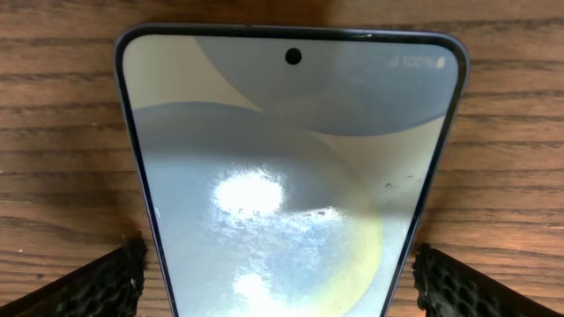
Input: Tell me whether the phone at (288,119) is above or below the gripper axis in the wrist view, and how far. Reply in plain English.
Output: In the tool frame, the phone at (288,119)'s up/down displacement from the approach line is 51 mm up.
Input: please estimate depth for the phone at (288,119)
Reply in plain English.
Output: In camera coordinates, the phone at (288,119) has a depth of 68 mm.
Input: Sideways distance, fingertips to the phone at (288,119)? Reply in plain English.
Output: The TCP must translate sideways to align with the phone at (288,119), by 2 mm right.
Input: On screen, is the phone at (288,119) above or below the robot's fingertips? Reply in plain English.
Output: The phone at (288,119) appears above the robot's fingertips in the 2D image.
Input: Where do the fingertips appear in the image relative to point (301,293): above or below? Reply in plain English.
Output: The fingertips appear above point (301,293) in the image.
